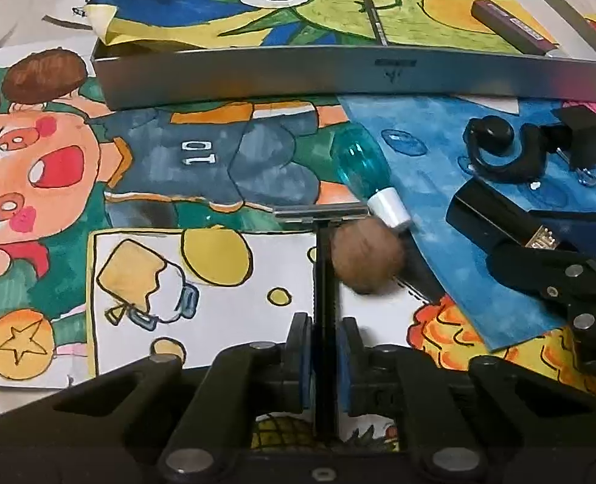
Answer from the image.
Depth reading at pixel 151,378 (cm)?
8.6
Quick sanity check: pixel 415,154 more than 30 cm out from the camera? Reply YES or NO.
NO.
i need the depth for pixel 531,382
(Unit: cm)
8.0
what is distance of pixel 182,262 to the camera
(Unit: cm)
17.4
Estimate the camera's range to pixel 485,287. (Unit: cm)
18.3
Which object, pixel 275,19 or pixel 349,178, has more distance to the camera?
pixel 275,19
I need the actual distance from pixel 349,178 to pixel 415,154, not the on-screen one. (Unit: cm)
5.0
